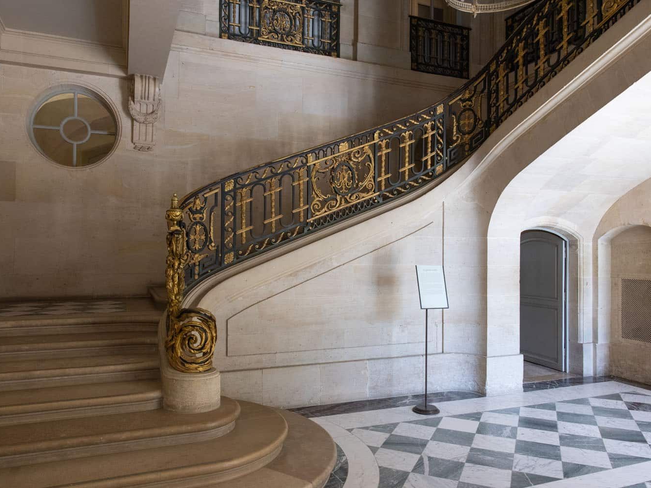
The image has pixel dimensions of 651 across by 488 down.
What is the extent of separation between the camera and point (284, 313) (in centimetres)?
474

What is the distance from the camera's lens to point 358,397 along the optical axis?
16.6 feet

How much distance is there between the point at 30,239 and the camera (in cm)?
587

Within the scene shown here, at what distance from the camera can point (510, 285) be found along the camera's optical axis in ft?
18.2

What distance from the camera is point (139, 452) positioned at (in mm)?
3145

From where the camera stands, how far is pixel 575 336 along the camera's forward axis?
6549 millimetres

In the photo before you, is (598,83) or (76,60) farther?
(76,60)

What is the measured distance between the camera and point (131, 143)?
6.26 meters

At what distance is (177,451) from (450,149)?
4087 mm

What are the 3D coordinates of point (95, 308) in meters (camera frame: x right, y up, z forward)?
(-2.36, -0.67, 5.06)

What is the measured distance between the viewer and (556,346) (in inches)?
268

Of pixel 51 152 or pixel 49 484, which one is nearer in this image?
pixel 49 484

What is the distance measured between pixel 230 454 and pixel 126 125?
4.64 meters

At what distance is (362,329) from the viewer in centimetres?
509

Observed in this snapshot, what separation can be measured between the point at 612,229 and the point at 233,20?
574 cm

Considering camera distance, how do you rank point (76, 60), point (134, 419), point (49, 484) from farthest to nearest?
point (76, 60), point (134, 419), point (49, 484)

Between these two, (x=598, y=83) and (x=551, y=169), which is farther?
(x=551, y=169)

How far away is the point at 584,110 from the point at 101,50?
5421 mm

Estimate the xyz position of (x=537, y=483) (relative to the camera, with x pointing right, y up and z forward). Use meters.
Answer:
(1.43, -1.61, 3.36)

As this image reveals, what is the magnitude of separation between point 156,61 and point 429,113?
3.16 metres

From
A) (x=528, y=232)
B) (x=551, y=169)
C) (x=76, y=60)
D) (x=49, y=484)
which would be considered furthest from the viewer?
(x=528, y=232)

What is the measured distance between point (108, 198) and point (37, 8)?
2189 millimetres

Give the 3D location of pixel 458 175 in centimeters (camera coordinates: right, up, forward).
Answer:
(142, 73, 534)
